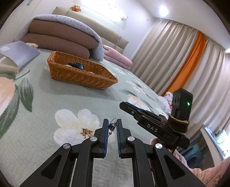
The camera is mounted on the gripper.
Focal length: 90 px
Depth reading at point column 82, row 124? 0.184m or so.
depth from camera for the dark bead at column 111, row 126 Roughly 0.121m.
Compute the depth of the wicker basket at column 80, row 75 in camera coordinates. Estimated at 0.267m.
